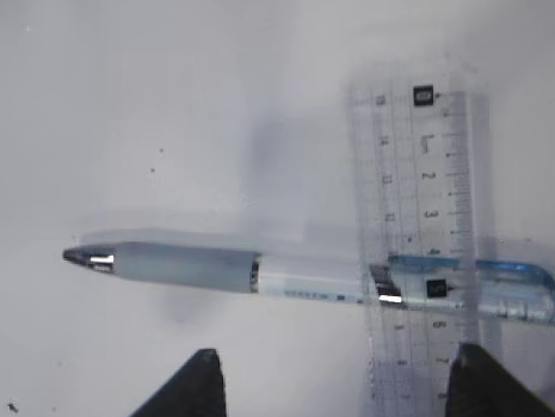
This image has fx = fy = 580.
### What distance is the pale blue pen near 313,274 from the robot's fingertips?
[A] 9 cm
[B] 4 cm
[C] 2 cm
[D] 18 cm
B

